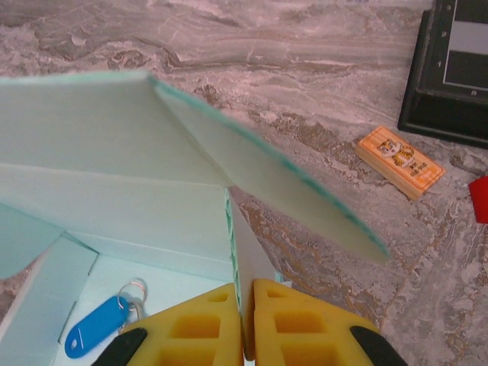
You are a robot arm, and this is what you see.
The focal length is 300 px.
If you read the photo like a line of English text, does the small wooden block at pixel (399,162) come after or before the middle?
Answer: after
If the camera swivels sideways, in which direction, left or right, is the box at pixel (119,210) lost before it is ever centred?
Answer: right
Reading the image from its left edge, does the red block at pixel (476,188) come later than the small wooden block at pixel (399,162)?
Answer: yes
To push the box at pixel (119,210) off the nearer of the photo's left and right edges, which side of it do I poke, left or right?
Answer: right
